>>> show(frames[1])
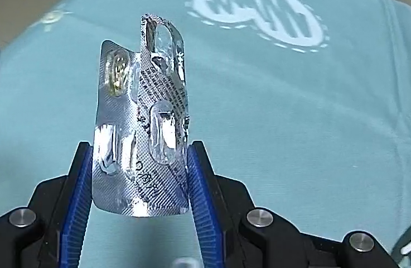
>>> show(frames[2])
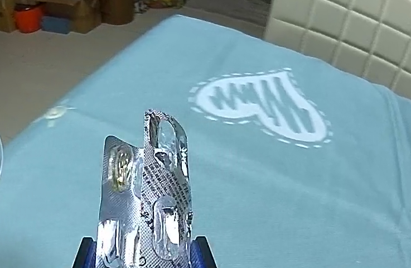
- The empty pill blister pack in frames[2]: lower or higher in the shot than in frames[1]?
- lower
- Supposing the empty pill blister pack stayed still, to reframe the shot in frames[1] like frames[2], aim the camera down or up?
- up
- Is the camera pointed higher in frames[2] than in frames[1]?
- yes
